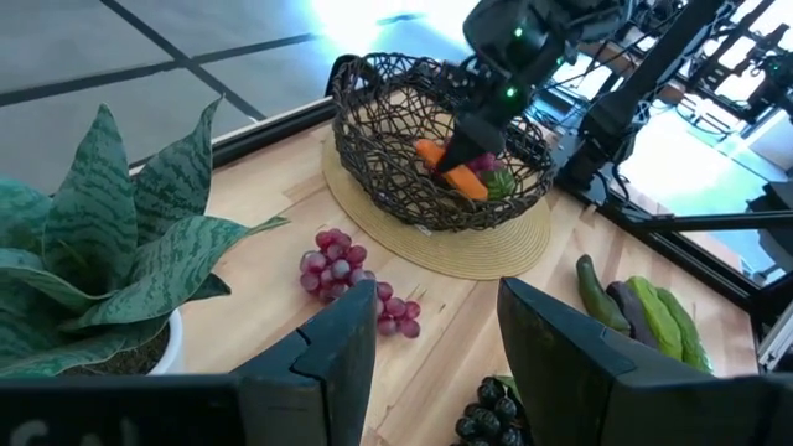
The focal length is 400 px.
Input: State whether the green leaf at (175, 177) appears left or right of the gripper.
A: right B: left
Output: B
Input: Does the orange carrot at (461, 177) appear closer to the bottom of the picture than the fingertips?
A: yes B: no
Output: B
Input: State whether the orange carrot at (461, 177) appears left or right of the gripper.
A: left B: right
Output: B
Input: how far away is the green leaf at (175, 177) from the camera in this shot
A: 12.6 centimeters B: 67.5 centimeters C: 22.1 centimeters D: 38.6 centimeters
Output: C
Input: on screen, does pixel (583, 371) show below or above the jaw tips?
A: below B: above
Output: A
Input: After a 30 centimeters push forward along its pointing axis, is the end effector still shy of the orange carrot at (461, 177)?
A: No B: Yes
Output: B
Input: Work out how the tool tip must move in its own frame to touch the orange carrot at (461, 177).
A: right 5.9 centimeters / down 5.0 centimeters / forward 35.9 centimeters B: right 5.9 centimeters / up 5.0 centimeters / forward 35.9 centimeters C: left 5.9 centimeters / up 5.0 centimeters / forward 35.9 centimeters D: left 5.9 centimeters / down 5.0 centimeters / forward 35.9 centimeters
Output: A
